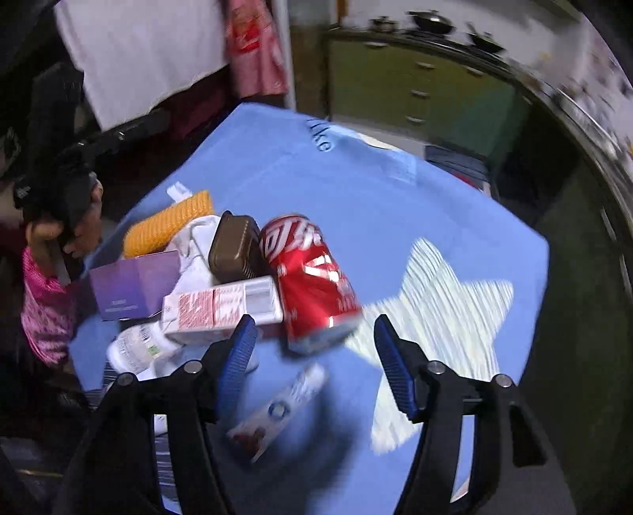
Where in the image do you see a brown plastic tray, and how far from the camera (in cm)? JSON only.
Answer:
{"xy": [233, 249], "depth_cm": 19.1}

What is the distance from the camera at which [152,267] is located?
18.7cm

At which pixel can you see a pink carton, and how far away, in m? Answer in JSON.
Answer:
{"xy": [222, 309], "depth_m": 0.178}

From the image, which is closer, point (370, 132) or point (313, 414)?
point (313, 414)

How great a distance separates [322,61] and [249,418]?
1817mm

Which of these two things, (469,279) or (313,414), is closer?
(313,414)

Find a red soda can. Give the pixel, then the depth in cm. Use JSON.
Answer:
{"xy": [312, 277], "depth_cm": 17.1}

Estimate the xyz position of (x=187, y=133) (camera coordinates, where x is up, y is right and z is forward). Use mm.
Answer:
(675, -674, 1046)

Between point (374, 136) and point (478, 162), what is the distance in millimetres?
838

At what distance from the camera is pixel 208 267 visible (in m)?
0.21

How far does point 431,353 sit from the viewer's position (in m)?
0.20

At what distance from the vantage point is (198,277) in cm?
20.4

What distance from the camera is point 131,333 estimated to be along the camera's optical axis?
6.90 inches

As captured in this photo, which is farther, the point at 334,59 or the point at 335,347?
the point at 334,59

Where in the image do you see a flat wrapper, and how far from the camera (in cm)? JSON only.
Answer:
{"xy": [280, 412], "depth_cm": 16.1}

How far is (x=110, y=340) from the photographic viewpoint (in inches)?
8.39

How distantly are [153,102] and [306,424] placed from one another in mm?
1119

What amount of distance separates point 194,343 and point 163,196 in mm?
268

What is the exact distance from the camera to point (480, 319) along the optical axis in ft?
0.69

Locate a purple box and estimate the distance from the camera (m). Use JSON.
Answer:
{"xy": [134, 285], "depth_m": 0.161}

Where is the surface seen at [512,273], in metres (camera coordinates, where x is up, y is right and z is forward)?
(-0.016, 0.243, 0.224)

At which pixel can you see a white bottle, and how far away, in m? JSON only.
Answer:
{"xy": [138, 348], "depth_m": 0.169}

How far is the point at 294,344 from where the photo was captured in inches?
6.75
